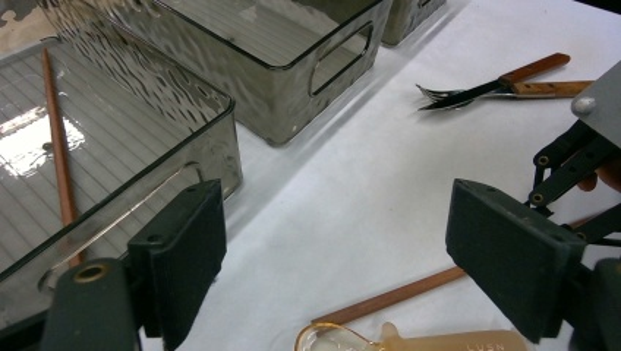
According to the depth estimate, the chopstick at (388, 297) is 0.193 meters from the camera.
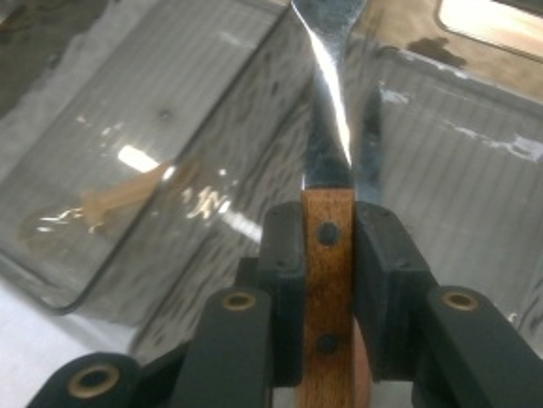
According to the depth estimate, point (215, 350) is 0.057 meters from the camera.
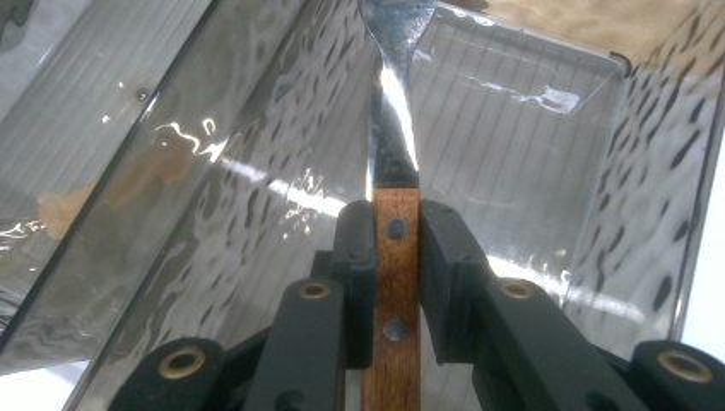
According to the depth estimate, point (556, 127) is 0.206 meters from the camera.
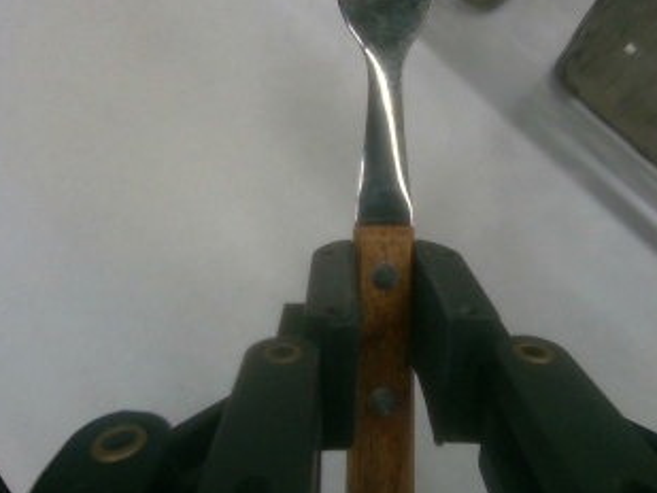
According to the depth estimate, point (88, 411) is 0.165 meters from the camera.
